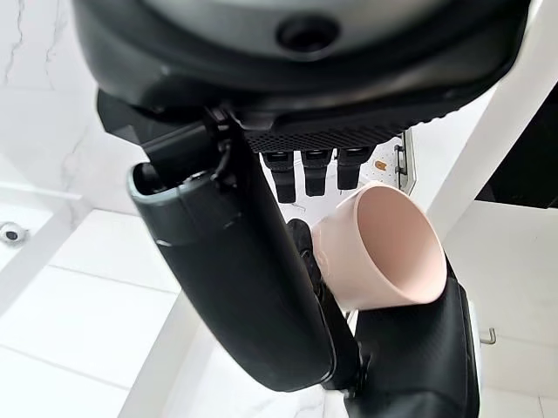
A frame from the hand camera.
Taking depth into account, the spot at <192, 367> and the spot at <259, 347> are 43.5 inches apart.
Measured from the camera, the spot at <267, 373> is 3.7 inches away.
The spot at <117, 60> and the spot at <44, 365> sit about 46.5 inches from each other.
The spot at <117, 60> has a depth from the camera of 2.0 inches.
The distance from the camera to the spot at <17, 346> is 34.6 inches.
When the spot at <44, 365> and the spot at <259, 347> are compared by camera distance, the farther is the spot at <44, 365>.
